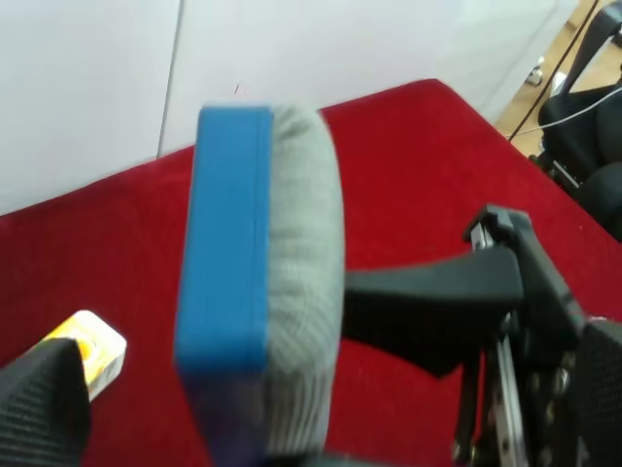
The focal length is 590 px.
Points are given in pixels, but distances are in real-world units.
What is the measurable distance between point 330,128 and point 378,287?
477 mm

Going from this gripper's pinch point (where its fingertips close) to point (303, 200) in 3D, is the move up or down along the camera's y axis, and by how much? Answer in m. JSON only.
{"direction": "up", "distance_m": 0.034}

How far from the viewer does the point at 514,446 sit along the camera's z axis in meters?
0.176

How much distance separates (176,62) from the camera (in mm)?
468

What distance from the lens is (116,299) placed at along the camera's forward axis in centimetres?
44.0

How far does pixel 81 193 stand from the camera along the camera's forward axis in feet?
1.605

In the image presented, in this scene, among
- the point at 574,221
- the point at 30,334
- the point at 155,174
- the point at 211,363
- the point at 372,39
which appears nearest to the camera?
the point at 211,363

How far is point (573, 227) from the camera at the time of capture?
0.667 m

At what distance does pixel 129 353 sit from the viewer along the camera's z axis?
418mm

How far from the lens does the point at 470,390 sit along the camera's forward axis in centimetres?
20.9

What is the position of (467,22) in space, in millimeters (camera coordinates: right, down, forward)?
(185, -256, 721)

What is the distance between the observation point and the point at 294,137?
0.367 ft

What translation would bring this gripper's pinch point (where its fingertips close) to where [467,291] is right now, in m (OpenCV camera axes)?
(0.043, -0.011, 0.061)

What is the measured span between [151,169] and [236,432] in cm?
44.5

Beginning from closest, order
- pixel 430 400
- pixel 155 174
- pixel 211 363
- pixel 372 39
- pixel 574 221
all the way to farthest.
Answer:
pixel 211 363, pixel 430 400, pixel 155 174, pixel 372 39, pixel 574 221

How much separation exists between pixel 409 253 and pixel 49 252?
0.311 m

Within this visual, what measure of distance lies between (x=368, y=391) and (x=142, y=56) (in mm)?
306

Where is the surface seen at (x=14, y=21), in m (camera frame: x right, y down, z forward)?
(-0.180, -0.128, 0.359)

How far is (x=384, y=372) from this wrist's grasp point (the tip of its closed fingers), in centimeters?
37.2

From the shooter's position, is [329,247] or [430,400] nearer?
[329,247]

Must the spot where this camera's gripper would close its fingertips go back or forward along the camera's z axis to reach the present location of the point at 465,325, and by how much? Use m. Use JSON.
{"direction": "forward", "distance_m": 0.069}

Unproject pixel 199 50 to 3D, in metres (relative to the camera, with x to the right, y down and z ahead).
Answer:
(-0.091, -0.147, 0.474)

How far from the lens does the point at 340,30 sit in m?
0.570

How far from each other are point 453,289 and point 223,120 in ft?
0.328

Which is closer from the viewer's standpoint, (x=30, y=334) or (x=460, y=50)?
(x=30, y=334)

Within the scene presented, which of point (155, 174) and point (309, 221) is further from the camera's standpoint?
point (155, 174)
